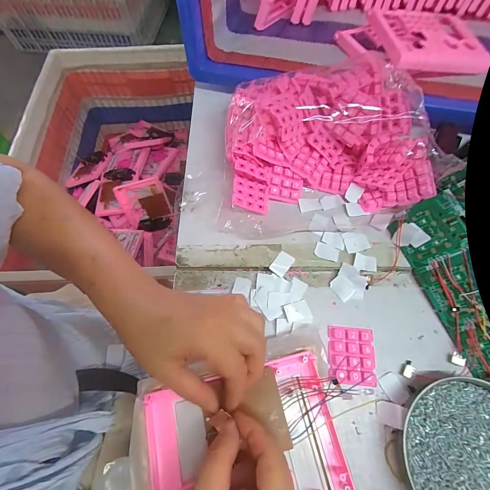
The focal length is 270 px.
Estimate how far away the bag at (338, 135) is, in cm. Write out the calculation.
Endpoints: (220, 215), (455, 162)
True size ≈ 32.0 cm
Size in the image = √((455 − 220)² + (215 − 162)²) = 241 px
Distance = focal length × true size / size in the image = 270 × 32.0 / 241 = 35.9 cm
